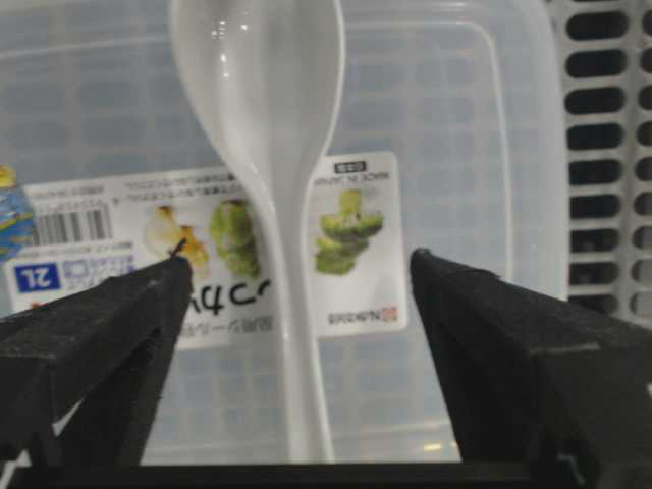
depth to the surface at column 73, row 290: 18.7 cm
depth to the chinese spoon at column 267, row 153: 17.7 cm
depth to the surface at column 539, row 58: 17.9 cm
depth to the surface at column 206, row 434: 19.8 cm
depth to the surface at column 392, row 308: 19.0 cm
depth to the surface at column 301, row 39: 17.1 cm
